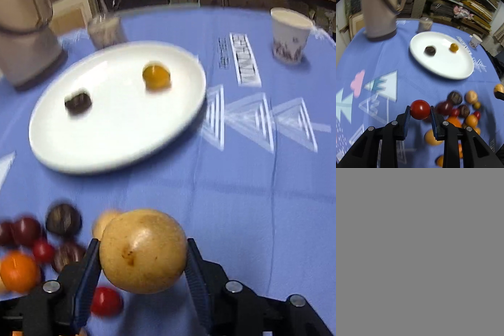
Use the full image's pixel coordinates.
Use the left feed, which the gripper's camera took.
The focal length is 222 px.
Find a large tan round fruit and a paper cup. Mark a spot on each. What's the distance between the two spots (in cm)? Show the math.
Large tan round fruit: pixel (143, 251), depth ≈ 9.5 cm
Paper cup: pixel (289, 37), depth ≈ 22.0 cm
Offset across the image ≈ 34.4 cm
Depth offset = 22.0 - 9.5 = 12.5 cm
Distance = sqrt(offset across the image^2 + depth offset^2) = sqrt(34.4^2 + 12.5^2) = 36.6 cm
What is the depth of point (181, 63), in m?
0.281
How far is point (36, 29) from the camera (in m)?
0.320
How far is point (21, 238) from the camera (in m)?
0.216
